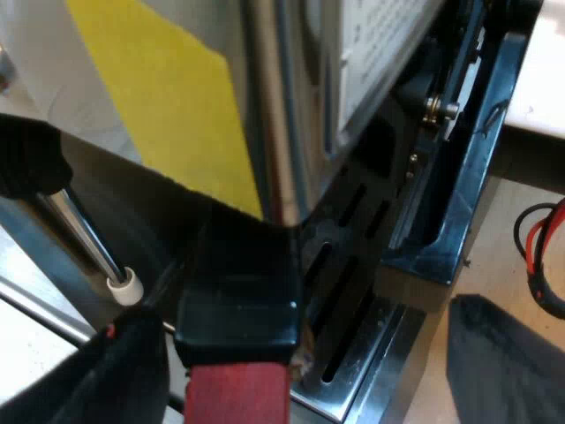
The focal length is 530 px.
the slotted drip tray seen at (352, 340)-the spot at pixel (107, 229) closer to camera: the spot at pixel (107, 229)
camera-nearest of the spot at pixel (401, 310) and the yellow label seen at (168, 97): the yellow label seen at (168, 97)
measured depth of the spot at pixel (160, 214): 24.7 cm
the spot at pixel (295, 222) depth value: 9.0 cm
